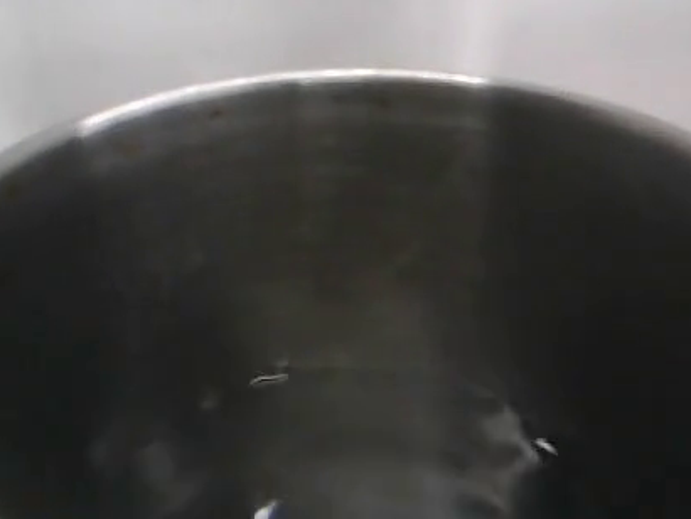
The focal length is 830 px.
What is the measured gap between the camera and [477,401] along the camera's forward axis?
14.0 cm

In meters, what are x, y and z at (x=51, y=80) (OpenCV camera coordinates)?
(-0.079, -0.048, 0.224)

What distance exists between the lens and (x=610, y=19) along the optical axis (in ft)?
0.837

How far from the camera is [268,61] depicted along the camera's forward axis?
0.236 meters

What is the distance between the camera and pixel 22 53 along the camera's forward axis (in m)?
0.218

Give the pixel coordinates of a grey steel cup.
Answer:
[369,337]

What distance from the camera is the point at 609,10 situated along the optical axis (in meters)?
0.254

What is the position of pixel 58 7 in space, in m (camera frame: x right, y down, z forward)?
(-0.074, -0.065, 0.214)

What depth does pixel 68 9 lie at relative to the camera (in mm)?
214

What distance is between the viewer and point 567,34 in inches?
10.01

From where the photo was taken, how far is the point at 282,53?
23.5cm
